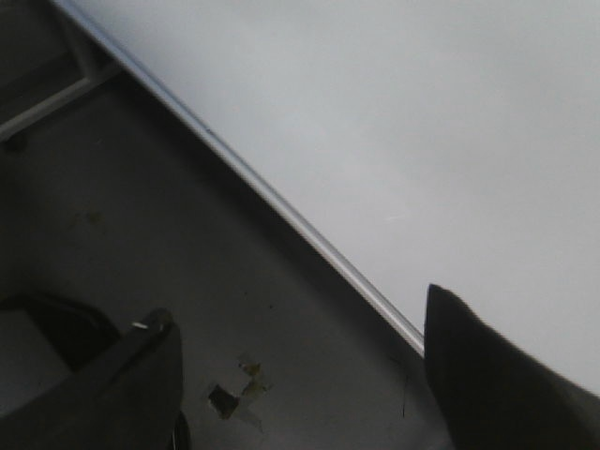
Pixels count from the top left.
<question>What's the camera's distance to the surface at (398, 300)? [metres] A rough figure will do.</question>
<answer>0.43 m from the camera.</answer>
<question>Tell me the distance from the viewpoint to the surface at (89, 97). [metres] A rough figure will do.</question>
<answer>I'd say 1.24 m.</answer>
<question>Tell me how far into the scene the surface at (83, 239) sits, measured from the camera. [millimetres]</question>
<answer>About 1096 mm from the camera.</answer>
